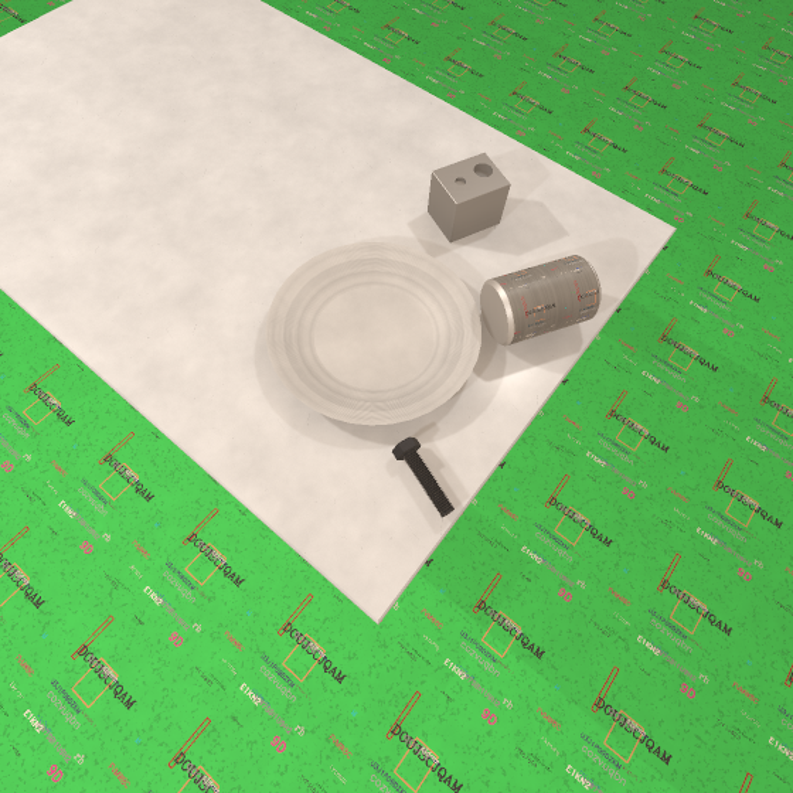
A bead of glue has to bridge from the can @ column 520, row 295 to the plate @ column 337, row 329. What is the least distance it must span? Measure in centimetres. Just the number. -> 0.7
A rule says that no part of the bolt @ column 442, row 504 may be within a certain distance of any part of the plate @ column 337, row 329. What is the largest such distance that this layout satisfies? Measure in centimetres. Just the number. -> 1.7
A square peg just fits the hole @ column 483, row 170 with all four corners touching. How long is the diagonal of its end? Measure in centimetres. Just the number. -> 2.3
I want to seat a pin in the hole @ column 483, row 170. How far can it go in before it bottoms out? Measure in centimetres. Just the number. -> 1.1
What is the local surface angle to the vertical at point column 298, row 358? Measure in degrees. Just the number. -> 65
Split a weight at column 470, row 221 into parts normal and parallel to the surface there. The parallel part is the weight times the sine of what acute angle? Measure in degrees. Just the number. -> 90
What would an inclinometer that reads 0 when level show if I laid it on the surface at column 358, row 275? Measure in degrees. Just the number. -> 21
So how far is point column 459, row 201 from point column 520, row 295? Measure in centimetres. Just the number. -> 14.6
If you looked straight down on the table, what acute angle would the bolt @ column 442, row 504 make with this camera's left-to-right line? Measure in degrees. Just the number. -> 59
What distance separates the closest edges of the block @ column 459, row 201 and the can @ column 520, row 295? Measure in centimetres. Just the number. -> 9.8
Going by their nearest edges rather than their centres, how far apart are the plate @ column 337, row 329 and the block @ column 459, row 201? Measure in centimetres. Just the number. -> 5.0
